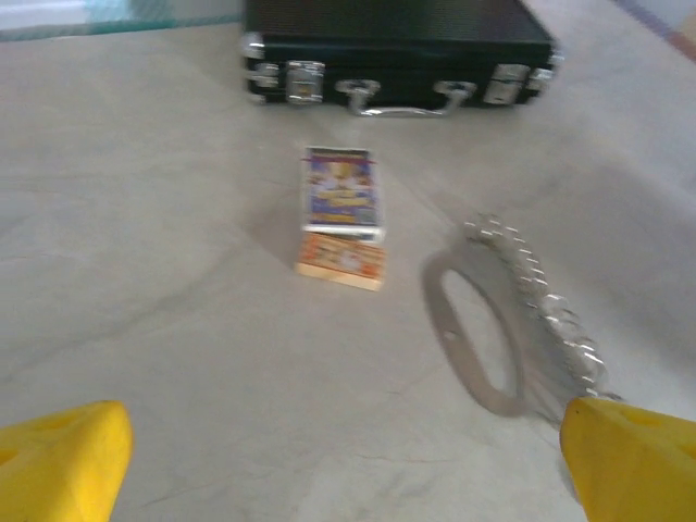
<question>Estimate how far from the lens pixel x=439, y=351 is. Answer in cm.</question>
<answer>The depth is 29.0 centimetres.</answer>
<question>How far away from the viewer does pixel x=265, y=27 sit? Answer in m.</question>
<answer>It's roughly 0.359 metres from the lens.</answer>
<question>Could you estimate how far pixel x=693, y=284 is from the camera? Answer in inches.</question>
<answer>Maybe 13.7 inches.</answer>
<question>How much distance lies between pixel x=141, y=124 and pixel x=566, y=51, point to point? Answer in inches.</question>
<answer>Close to 20.2 inches.</answer>
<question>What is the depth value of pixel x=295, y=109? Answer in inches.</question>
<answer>It's 16.3 inches away.</answer>
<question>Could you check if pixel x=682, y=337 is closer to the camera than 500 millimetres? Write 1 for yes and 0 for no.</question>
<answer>1</answer>
